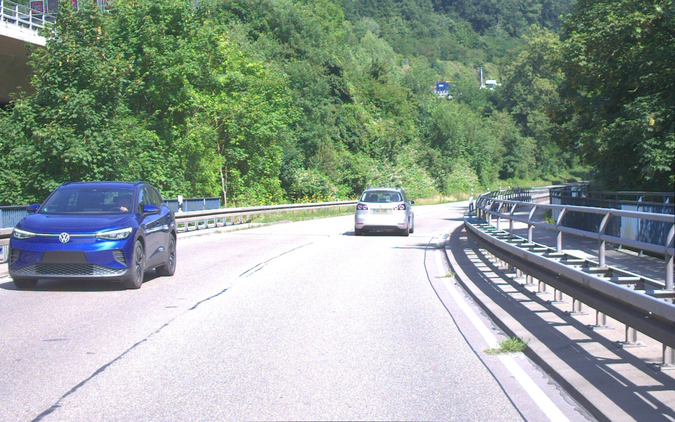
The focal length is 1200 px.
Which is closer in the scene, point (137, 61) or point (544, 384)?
point (544, 384)

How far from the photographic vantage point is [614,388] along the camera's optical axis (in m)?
8.61

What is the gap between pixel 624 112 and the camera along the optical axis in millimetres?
27250

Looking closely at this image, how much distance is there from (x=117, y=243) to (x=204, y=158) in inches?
1140

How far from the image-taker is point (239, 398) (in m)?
8.54

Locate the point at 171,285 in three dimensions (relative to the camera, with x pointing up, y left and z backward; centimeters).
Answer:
(-116, 243, -1787)

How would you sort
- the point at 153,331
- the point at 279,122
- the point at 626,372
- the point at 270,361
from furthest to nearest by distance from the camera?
the point at 279,122, the point at 153,331, the point at 270,361, the point at 626,372

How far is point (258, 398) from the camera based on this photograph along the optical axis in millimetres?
8597

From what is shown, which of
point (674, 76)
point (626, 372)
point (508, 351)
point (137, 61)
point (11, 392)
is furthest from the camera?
point (137, 61)

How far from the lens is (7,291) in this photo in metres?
16.5

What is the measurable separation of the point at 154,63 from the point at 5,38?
20663mm

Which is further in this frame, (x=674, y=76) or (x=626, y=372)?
(x=674, y=76)

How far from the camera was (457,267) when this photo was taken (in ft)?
73.0

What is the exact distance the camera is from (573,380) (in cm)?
909

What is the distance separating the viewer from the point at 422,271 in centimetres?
2113

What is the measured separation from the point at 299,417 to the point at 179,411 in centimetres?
82

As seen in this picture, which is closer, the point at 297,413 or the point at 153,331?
the point at 297,413

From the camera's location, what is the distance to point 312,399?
28.0ft

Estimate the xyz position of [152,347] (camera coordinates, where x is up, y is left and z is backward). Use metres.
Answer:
(-1.28, 1.68, -11.06)

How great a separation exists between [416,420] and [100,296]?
8.81 metres

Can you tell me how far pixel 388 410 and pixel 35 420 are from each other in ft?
7.58

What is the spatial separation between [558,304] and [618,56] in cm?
1425

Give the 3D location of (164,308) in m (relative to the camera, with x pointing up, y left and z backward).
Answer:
(-1.21, 2.05, -14.39)
